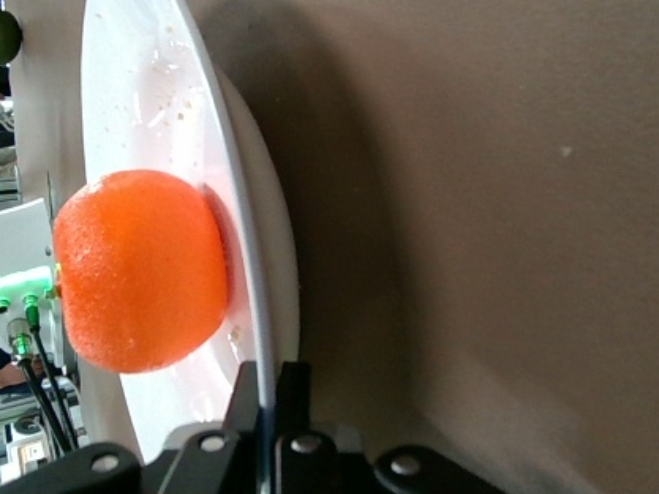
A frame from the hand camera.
Looking through the camera, the orange at x=136, y=235 is about 19.1 cm away.
From the image, the width of the orange at x=136, y=235 is estimated at 5.3 cm.
The plate at x=161, y=112 appears at a camera distance of 26.1 cm.
